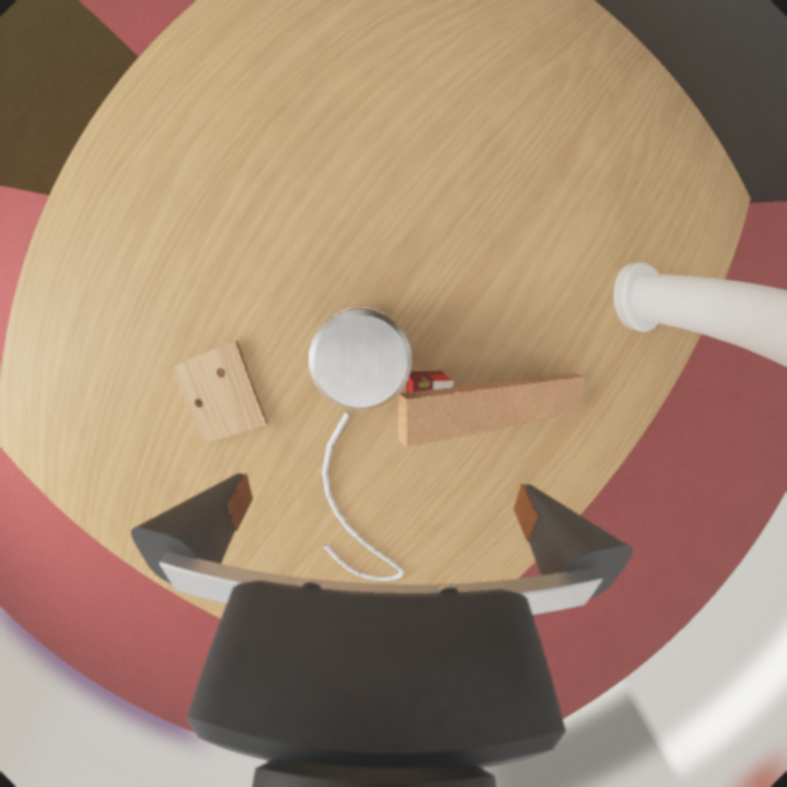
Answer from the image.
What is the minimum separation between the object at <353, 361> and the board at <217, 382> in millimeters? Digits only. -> 86
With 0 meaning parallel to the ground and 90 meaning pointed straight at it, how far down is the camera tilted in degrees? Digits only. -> 73
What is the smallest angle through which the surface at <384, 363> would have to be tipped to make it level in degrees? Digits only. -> 0
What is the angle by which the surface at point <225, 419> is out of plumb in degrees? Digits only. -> 90
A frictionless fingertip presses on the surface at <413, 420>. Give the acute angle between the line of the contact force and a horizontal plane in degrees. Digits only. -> 78
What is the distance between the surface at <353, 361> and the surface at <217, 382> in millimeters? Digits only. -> 186
